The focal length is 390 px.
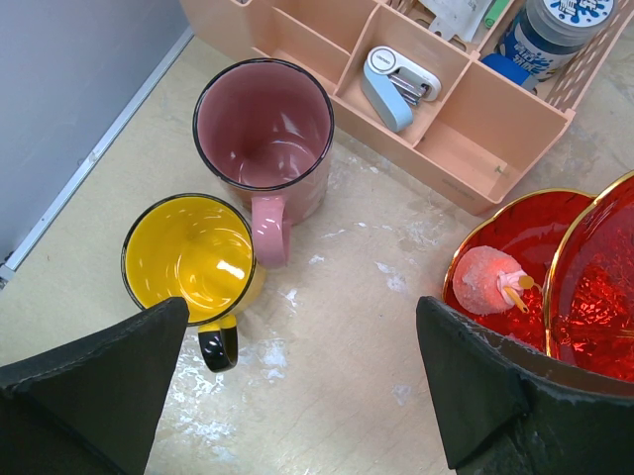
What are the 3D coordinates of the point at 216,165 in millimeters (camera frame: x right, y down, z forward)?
(-68, -49, 250)

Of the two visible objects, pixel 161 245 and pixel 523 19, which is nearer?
pixel 161 245

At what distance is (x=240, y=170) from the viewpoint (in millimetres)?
335

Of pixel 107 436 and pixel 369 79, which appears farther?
pixel 369 79

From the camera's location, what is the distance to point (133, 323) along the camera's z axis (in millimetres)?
110

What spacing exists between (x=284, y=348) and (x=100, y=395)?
0.24 meters

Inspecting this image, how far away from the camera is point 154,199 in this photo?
346mm

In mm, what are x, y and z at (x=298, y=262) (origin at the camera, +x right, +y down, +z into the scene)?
(-20, 19, 339)

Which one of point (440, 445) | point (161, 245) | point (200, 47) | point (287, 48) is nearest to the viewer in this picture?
point (161, 245)

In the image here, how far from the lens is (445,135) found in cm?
36.2

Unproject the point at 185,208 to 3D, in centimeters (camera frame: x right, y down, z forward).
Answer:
(-9.6, -2.3, 27.2)

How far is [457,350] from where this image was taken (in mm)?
105

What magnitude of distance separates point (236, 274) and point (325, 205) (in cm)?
10.0

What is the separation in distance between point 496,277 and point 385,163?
139 millimetres

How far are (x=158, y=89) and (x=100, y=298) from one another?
201mm

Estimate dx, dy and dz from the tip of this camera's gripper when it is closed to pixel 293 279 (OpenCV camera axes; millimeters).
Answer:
(-16, 9, 189)

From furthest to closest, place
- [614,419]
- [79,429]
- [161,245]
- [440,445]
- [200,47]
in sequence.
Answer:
1. [200,47]
2. [440,445]
3. [161,245]
4. [79,429]
5. [614,419]

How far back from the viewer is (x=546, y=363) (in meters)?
0.08

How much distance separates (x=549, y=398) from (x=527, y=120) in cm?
28.7

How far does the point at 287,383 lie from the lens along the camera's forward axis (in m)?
0.32

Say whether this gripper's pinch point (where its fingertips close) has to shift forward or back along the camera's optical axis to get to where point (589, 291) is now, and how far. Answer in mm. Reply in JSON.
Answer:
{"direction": "forward", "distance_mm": 44}

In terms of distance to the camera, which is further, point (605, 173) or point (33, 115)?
point (605, 173)

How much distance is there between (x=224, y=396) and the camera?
31.8 centimetres

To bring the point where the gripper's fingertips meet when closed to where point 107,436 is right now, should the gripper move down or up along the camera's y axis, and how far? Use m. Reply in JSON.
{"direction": "down", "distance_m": 0.022}

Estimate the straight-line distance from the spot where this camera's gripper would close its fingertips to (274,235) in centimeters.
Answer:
9.2

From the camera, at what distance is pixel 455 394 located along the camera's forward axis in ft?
0.35

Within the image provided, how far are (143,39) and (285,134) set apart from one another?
0.19 meters
